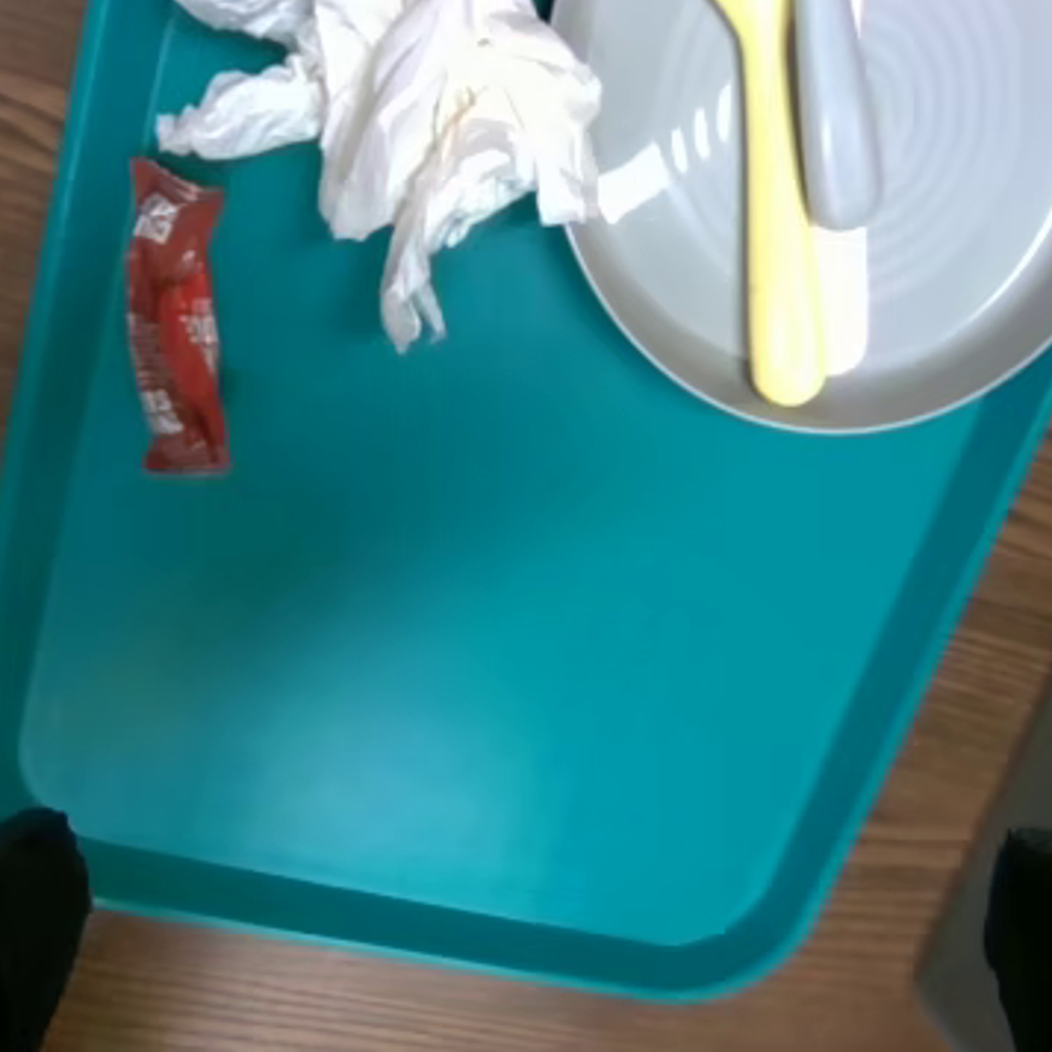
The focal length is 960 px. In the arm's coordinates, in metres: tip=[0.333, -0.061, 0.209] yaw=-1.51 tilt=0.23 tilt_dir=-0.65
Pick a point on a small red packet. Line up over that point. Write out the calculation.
Small red packet: at (178, 210)
Going straight down, the gripper lands at: (434, 439)
Offset right in the image ~ -0.068 m
Offset up in the image ~ 0.067 m
Image right, in the arm's axes = (cos(yaw), sin(yaw)) = (cos(-1.51), sin(-1.51)) = (0.061, -0.998)
Image up, in the arm's axes = (-sin(yaw), cos(yaw)) = (0.998, 0.061)
Move = offset right * image right + offset up * image up = -0.068 * (0.061, -0.998) + 0.067 * (0.998, 0.061) = (0.063, 0.072) m
Target = tip + move = (0.333, -0.061) + (0.063, 0.072) = (0.396, 0.011) m
Length of the move = sqrt(0.063**2 + 0.072**2) = 0.096 m
Lined up before moving (within 0.02 m)? 0.096 >= 0.02, so no
